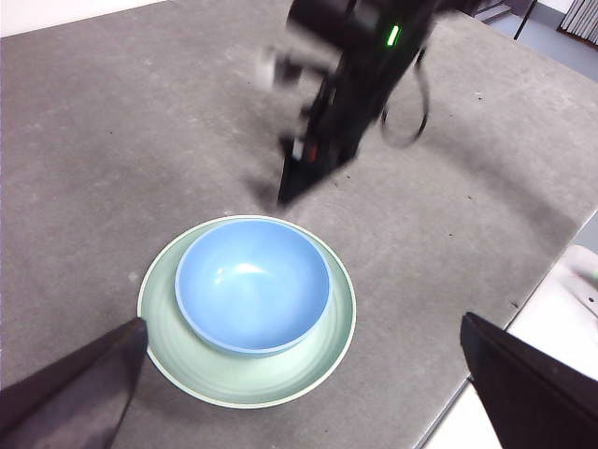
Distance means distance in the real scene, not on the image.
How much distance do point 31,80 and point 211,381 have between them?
1.641 ft

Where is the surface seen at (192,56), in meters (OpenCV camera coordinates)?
(-0.183, -0.273, 0.689)

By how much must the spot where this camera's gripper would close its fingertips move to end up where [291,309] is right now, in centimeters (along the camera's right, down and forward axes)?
(-1.6, 5.2, 29.0)

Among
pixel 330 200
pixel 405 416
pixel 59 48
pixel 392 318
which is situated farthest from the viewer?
pixel 59 48

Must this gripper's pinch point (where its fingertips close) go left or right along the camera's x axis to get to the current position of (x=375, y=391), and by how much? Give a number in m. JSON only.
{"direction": "right", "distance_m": 0.062}

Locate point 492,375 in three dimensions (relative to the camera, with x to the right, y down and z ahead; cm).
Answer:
(4.5, 3.6, 10.2)

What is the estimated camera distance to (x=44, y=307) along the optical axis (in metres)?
0.39

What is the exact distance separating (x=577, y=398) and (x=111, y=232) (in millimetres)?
454

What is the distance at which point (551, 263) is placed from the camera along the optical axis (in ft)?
1.70

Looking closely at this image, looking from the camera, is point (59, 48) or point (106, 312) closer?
point (106, 312)

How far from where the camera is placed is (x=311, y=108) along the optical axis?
43.2 centimetres

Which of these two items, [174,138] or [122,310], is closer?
[122,310]

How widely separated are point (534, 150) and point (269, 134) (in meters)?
0.41

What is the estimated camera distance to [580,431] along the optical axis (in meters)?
0.07

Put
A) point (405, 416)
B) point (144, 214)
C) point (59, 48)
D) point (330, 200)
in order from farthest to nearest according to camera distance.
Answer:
point (59, 48) > point (330, 200) > point (144, 214) > point (405, 416)

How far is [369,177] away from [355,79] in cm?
20.1

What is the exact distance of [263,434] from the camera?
1.148 ft

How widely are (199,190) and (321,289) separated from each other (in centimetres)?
20.5

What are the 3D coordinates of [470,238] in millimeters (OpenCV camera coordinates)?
(202, 17, 523)

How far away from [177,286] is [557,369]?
324 millimetres

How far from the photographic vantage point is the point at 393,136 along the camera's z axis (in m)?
0.63

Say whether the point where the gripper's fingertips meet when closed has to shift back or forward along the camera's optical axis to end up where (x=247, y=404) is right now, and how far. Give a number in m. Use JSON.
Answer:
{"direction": "forward", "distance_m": 0.224}

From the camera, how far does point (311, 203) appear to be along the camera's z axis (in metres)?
0.52

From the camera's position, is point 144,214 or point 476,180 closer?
point 144,214

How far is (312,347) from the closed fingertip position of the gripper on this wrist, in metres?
0.28

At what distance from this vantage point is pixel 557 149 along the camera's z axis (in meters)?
0.68

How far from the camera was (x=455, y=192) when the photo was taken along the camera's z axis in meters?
0.57
